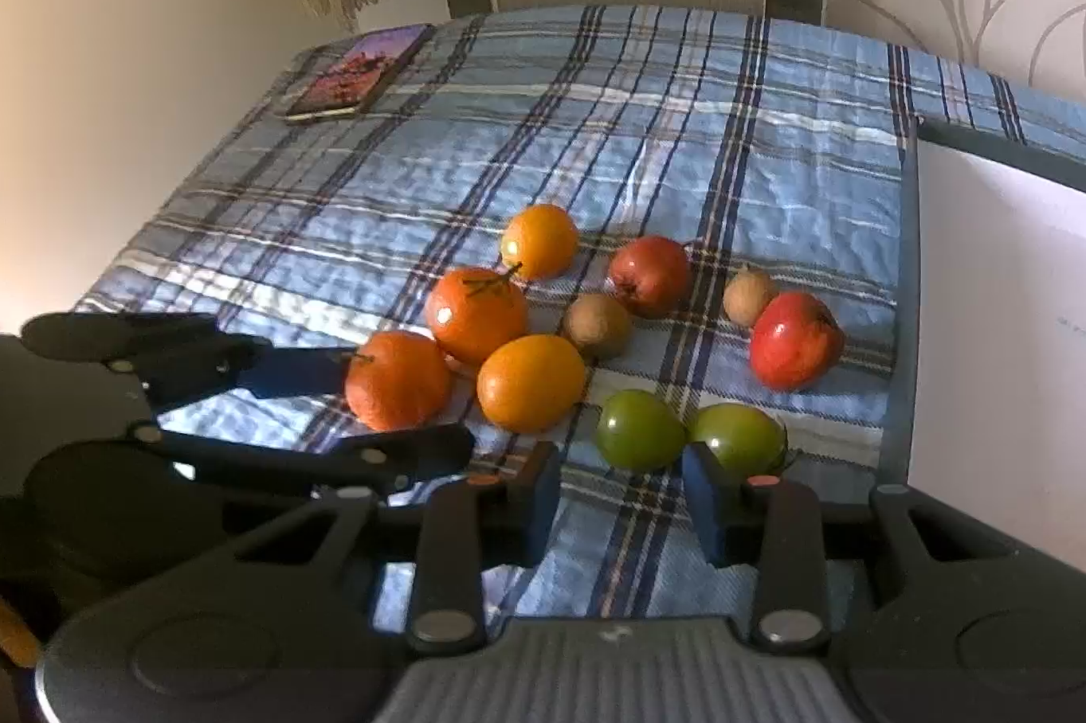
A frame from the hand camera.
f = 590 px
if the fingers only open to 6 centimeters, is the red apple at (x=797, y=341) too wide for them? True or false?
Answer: False
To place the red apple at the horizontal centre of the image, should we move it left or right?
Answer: Left
